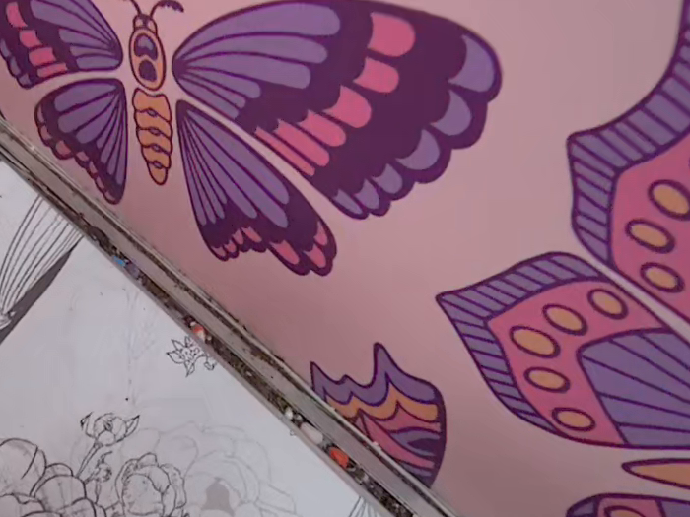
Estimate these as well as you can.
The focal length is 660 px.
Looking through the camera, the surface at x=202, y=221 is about 14.3 in away.
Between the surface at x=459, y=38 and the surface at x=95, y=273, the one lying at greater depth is the surface at x=95, y=273.
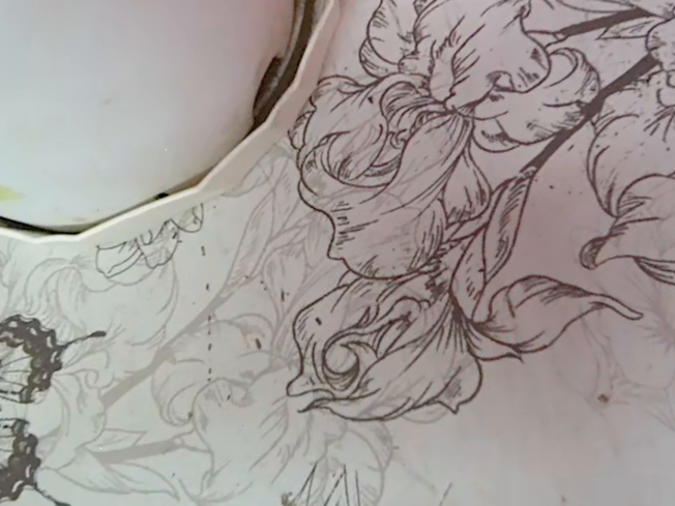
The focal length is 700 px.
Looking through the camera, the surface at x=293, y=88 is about 8.0 in away.
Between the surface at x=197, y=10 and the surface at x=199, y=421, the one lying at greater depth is the surface at x=199, y=421.
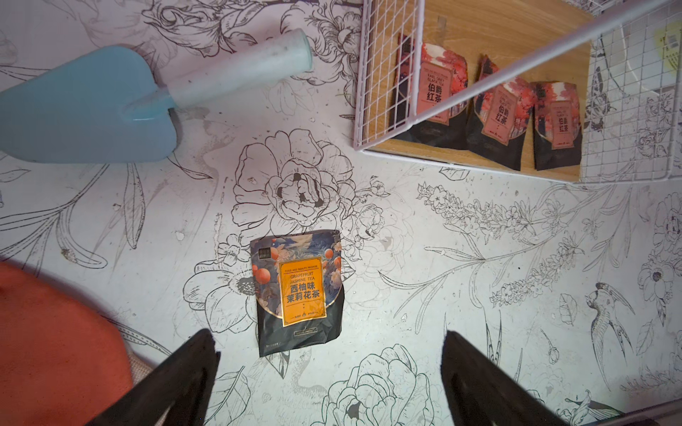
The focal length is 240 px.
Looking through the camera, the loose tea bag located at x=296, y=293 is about 7.8 in away.
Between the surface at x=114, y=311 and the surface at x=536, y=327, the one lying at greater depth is the surface at x=536, y=327.
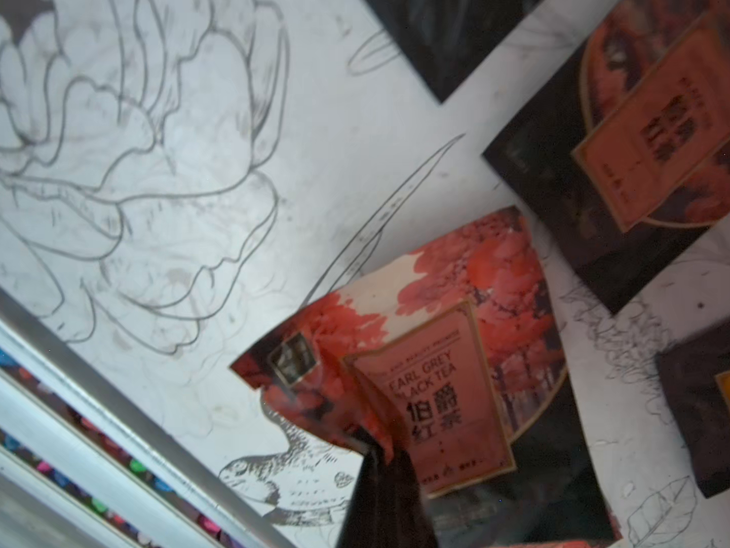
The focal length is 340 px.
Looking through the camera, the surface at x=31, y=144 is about 4.5 in away.
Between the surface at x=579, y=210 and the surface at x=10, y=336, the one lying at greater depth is the surface at x=10, y=336.
